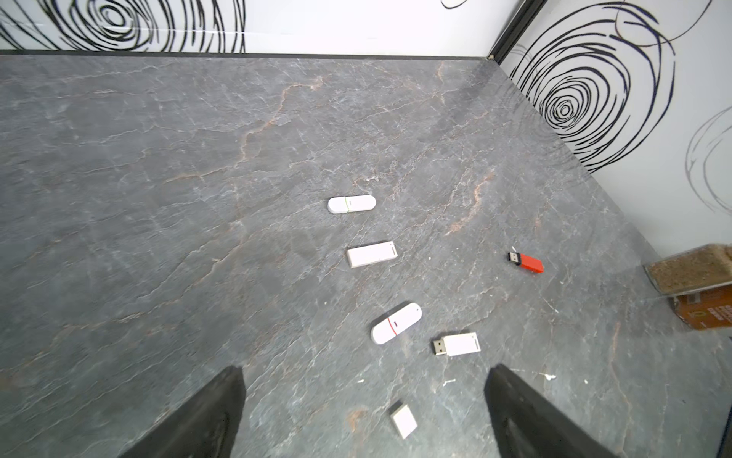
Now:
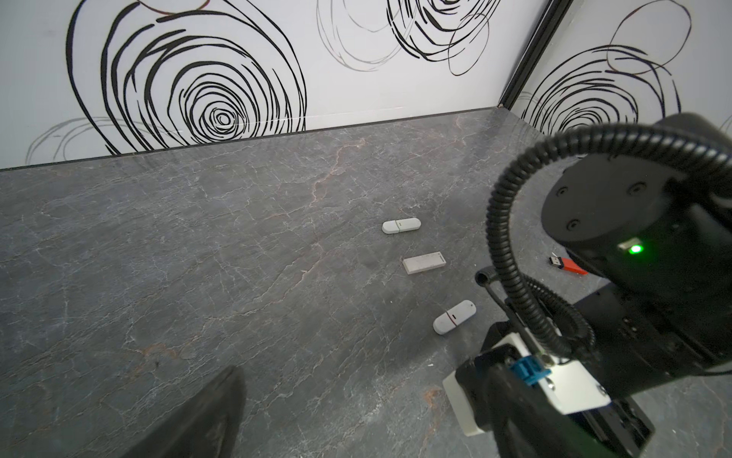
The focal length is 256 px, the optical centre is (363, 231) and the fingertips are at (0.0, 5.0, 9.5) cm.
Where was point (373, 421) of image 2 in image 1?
[282, 454]
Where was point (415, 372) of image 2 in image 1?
[341, 391]
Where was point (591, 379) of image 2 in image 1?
out of view
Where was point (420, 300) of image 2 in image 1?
[360, 301]
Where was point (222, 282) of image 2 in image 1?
[91, 272]
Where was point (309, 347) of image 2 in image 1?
[210, 364]
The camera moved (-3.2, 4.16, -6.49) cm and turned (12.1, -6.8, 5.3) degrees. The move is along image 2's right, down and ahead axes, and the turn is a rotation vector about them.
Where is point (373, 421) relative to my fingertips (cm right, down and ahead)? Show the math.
Same point in image 1: (282, 454)
Lens distortion: small
Corrected for the turn = (282, 454) rotated by (-12.1, 6.8, -5.3) degrees = (326, 570)
Disparity in y = 570 - 421 = 149 px
Pixels from centre = 570 - 231 = 339 px
Depth = (focal length · move down - pixels from centre · move ahead) / disparity = (256 · 4.16 - 339 · (-6.49)) / 149 = (1064.96 - (-2200.11)) / 149 = 3265.07 / 149 = 21.9 cm
Right of the camera ≈ 0.8 cm
Down from the camera ≈ 15.2 cm
From the fingertips = (right, down, depth) - fingertips = (0.8, 15.2, 21.9) - (0.0, 5.0, 9.5) = (0.8, 10.2, 12.4) cm
Between the fingers? no
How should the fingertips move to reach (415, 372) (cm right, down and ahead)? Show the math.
Same point in image 1: (341, 391)
Lens distortion: small
Corrected for the turn = (341, 391) rotated by (-12.1, 6.8, -5.3) degrees = (391, 479)
Disparity in y = 479 - 372 = 107 px
Pixels from centre = 479 - 231 = 248 px
Depth = (focal length · move down - pixels from centre · move ahead) / disparity = (256 · 4.16 - 248 · (-6.49)) / 107 = (1064.96 - (-1609.52)) / 107 = 2674.48 / 107 = 25.0 cm
Right of the camera ≈ 5.0 cm
Down from the camera ≈ 12.9 cm
From the fingertips = (right, down, depth) - fingertips = (5.0, 12.9, 25.0) - (0.0, 5.0, 9.5) = (5.0, 7.9, 15.5) cm
Between the fingers? no
